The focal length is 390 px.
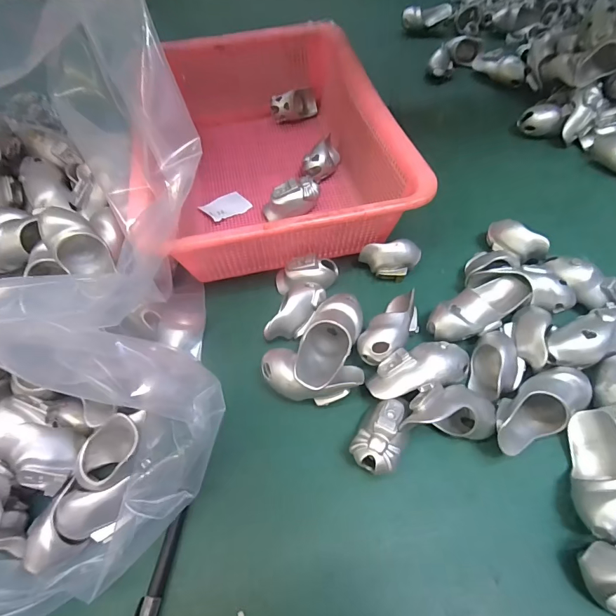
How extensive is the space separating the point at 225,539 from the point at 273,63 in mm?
545

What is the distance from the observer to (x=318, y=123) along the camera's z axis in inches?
20.98

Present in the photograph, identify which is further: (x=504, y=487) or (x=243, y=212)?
(x=243, y=212)

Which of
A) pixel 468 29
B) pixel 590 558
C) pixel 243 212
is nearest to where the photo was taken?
pixel 590 558

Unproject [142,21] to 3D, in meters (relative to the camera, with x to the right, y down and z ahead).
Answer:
(-0.112, -0.194, 0.263)

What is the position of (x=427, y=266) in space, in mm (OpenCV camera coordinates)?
(121, -42, 395)

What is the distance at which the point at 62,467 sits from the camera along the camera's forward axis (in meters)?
0.26

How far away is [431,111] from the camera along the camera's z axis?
21.49 inches

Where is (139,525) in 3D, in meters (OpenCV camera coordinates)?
(-0.113, 0.147, 0.263)

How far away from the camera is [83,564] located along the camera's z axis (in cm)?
25.3

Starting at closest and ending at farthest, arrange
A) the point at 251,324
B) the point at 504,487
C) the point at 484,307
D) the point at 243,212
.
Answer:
the point at 504,487 < the point at 484,307 < the point at 251,324 < the point at 243,212

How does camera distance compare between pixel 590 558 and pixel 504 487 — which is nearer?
pixel 590 558

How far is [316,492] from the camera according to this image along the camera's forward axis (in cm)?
27.7

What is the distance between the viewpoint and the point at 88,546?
0.26 metres

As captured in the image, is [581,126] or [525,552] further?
[581,126]

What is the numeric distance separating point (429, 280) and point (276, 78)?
0.36 m

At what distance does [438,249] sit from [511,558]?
27.3cm

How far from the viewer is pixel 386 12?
2.297ft

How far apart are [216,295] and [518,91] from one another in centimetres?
51.3

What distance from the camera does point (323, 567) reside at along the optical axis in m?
0.26

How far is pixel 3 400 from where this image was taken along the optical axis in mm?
270

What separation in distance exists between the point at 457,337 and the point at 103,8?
0.35 m

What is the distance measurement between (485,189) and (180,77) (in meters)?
0.40
